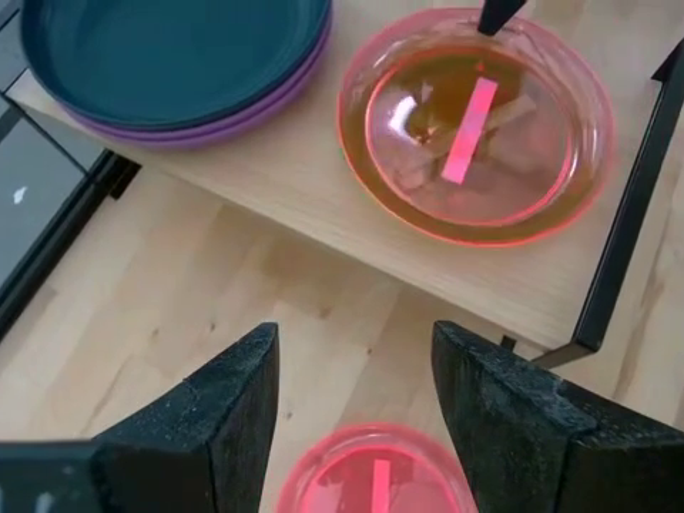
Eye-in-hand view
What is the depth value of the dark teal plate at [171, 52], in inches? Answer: Estimated at 11.3 in.
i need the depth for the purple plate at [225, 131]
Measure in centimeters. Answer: 26.8 cm from the camera.
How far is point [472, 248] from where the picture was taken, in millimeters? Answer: 266 mm or so.
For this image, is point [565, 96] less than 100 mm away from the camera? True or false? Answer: false
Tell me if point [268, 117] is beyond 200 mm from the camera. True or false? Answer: true
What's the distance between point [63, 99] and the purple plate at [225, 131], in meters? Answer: Straight line: 0.094 m.
